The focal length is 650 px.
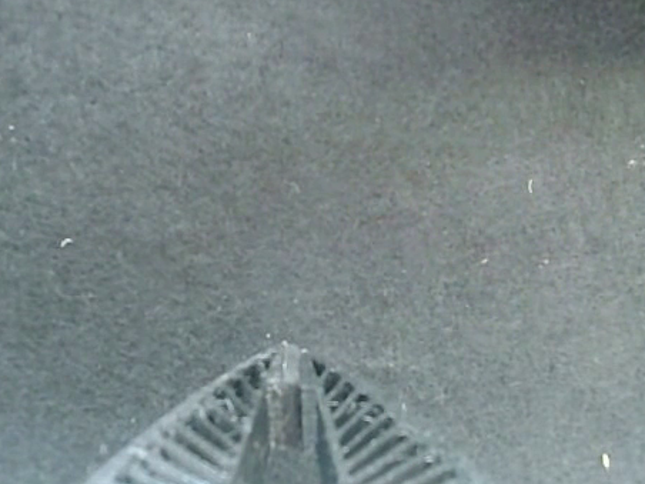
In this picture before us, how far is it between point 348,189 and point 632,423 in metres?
0.076

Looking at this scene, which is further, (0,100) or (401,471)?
(0,100)

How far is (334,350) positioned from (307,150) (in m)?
0.044

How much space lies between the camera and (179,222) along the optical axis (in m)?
0.142

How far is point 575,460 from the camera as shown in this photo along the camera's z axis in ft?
0.430

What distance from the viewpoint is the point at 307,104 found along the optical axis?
0.145 meters

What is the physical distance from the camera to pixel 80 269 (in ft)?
0.465

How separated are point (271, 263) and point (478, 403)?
0.172ft

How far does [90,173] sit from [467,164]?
0.272 ft

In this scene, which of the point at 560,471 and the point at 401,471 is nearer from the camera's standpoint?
the point at 401,471

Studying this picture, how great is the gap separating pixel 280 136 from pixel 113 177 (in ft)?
0.125

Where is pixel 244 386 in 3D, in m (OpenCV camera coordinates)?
(-0.014, 0.026, 0.114)

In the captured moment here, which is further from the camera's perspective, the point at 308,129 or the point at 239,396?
the point at 308,129

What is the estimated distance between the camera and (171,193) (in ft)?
0.469

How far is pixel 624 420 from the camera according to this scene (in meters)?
0.132

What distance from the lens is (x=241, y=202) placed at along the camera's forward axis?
0.142m

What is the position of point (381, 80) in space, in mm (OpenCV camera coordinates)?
(13, -36, 145)

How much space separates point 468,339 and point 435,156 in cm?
4.0

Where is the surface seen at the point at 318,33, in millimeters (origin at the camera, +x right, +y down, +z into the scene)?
(-1, -47, 147)

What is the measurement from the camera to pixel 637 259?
0.137 meters

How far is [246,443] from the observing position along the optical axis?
0.100 metres
